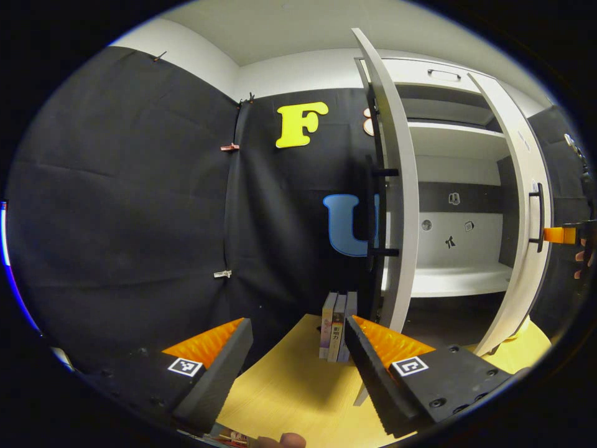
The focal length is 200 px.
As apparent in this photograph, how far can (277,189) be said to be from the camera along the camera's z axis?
962 millimetres

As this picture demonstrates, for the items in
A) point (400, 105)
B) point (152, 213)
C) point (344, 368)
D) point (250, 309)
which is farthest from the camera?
point (250, 309)

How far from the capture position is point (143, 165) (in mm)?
511

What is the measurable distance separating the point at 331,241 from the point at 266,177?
484mm

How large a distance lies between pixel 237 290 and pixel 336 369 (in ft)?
2.27

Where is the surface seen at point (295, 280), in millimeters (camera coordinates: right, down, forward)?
(-17, 321, 962)

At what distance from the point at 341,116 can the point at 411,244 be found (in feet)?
3.17

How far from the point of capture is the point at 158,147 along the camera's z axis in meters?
0.55

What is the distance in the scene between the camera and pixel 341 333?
52.3 centimetres

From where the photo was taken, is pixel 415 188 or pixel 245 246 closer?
pixel 415 188

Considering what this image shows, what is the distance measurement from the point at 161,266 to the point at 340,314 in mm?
655

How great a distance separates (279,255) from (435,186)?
779mm

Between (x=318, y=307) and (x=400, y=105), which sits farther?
(x=318, y=307)

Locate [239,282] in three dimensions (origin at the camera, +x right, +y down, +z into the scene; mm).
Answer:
(-316, 355, 983)

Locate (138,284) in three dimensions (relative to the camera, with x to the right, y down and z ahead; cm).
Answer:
(-55.7, 23.5, 49.7)

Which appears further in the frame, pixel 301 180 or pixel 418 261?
pixel 301 180

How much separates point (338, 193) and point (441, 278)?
23.71 inches

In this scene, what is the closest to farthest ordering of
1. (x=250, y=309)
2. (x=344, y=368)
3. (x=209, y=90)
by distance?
(x=344, y=368) < (x=209, y=90) < (x=250, y=309)

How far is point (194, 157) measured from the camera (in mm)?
732

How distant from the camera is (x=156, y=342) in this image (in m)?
0.49

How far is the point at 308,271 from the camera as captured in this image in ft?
3.10

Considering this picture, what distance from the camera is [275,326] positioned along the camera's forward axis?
999mm

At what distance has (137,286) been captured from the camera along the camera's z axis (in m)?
0.49
